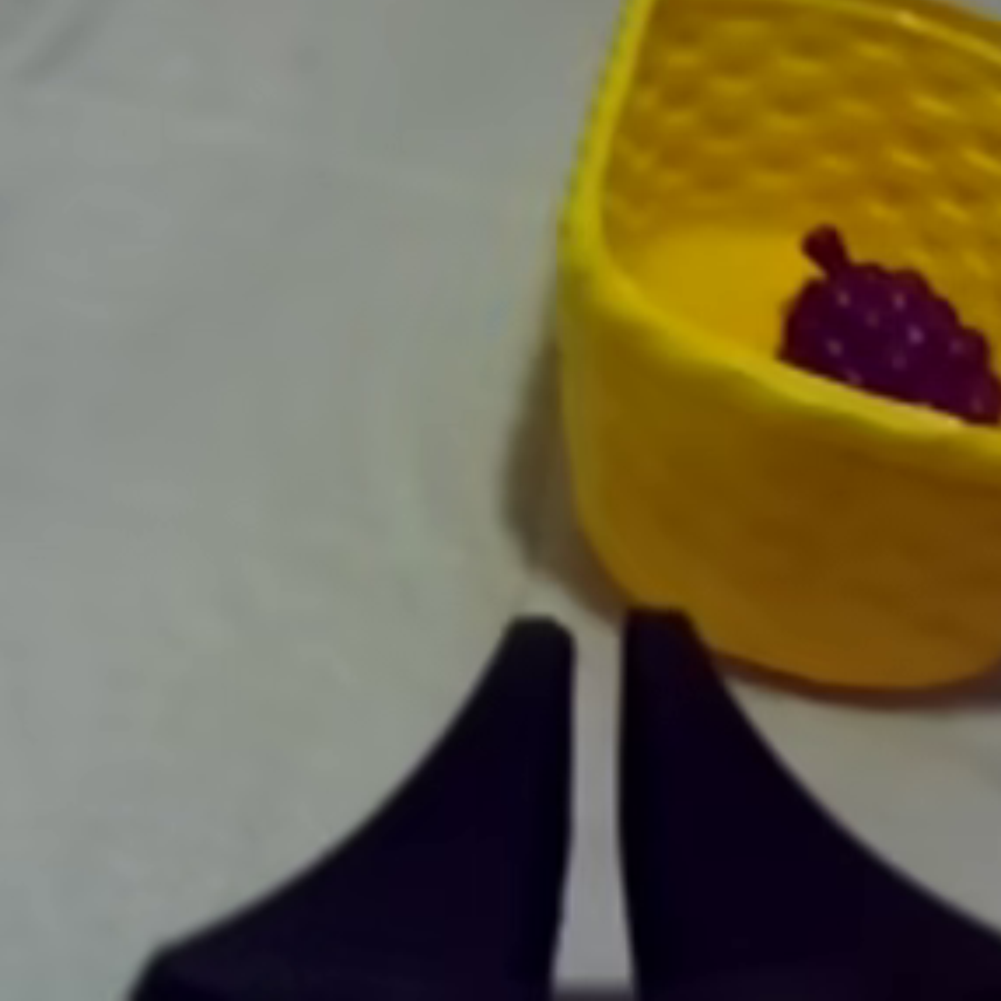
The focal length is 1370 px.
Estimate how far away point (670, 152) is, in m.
0.456
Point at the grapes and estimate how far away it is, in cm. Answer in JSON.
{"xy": [890, 341], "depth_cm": 39.0}
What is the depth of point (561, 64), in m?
0.554
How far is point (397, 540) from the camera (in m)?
0.352
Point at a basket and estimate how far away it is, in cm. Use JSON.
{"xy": [838, 526], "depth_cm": 29.6}
